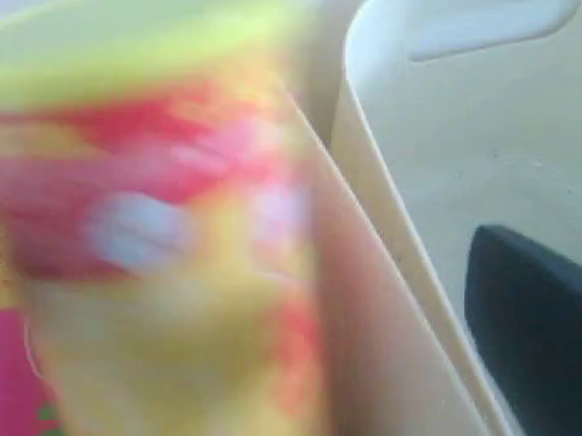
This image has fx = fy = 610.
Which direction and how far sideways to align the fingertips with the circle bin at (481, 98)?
0.121 metres to the right

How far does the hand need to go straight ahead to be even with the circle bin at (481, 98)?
0.179 metres

